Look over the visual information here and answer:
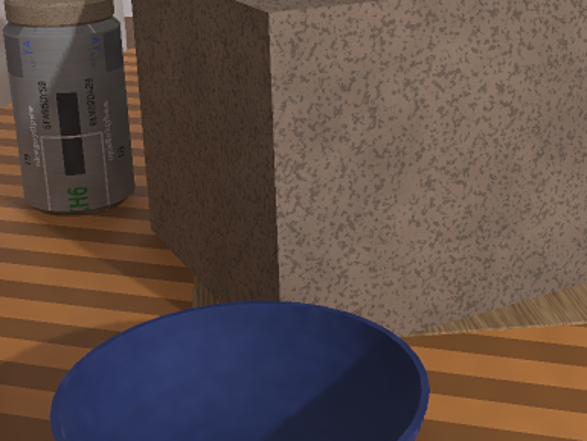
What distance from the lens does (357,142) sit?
1.474 feet

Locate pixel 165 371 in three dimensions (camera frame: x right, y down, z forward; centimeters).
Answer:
(-5.4, 6.4, 43.1)

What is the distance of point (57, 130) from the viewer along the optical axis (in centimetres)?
64.2

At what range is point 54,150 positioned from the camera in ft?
2.124

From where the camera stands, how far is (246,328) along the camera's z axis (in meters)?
0.443

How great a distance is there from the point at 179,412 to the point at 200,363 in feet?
0.077

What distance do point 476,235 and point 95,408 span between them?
0.208 metres

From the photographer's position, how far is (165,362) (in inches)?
17.00

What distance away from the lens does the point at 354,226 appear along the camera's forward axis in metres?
0.464

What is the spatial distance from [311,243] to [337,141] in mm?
49

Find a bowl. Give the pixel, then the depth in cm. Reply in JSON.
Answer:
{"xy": [241, 418], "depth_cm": 43.0}

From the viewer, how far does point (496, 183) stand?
49.4cm

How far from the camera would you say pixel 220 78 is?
47.5 centimetres

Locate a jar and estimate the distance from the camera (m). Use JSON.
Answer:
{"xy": [69, 99], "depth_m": 0.635}

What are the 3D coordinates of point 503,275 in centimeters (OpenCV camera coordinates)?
(11.1, 2.9, 51.6)
